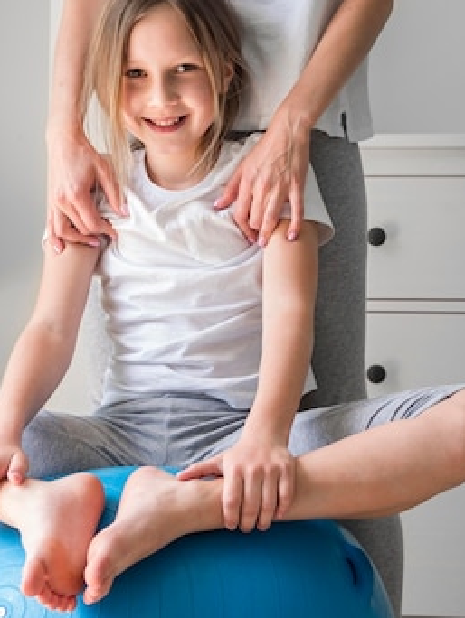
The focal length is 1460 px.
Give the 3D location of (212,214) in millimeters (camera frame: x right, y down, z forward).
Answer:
(-24, -113, 1741)

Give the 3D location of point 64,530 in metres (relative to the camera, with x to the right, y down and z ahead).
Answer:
(-0.16, 0.21, 1.37)

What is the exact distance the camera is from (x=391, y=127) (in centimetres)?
308

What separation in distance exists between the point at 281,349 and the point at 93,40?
0.49m

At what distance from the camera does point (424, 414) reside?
1540 mm

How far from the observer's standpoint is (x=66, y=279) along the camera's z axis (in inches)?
69.4

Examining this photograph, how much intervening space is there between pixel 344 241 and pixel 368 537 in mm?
369

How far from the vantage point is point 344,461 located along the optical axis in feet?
4.92

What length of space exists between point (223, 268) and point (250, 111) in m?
0.21

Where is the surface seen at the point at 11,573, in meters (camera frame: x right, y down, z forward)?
(-0.22, 0.26, 1.42)

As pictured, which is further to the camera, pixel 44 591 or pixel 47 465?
pixel 47 465

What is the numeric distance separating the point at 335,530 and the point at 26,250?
1.71m

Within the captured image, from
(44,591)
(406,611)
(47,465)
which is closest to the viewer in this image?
(44,591)

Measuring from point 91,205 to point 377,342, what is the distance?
0.88 meters

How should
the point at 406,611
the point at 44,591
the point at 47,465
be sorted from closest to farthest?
1. the point at 44,591
2. the point at 47,465
3. the point at 406,611

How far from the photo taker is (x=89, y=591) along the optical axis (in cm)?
135

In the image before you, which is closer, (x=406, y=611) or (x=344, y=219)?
(x=344, y=219)

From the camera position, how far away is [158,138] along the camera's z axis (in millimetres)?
1767

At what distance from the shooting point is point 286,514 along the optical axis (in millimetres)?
1463

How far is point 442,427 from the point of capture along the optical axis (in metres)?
1.52

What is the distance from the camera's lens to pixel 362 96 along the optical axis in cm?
189

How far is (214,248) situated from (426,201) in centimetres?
86
